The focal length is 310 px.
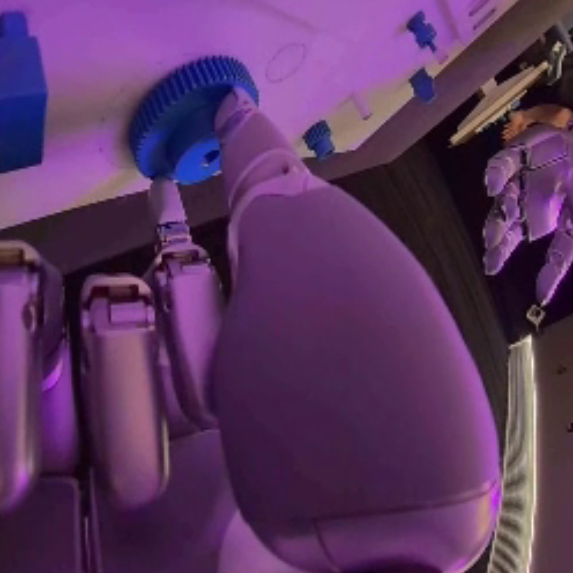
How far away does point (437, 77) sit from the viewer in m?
0.305

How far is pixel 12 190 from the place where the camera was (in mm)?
89

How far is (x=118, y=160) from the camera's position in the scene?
12.2 cm

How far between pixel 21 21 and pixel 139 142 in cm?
6.4

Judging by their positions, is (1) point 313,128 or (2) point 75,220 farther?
(1) point 313,128

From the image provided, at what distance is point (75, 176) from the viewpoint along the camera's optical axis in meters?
0.109

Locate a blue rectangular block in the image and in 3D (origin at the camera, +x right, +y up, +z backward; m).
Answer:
(15, 86), at (-0.052, 0.030, -0.040)

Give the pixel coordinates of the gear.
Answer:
[188, 121]

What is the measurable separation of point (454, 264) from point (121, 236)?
197.4 cm

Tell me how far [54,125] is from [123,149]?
1.51 inches

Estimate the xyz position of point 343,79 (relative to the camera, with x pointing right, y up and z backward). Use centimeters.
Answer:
(3.9, 10.6, -18.4)

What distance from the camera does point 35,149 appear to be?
0.176 feet

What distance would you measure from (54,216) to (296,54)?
0.454 ft

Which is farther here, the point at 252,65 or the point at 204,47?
the point at 252,65

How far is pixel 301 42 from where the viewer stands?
12.5 centimetres

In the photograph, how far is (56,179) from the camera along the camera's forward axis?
0.103 m

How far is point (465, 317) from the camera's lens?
168.1cm

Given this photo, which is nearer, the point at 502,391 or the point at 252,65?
the point at 252,65

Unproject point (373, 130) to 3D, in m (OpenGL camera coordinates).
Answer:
(0.106, 0.146, -0.347)
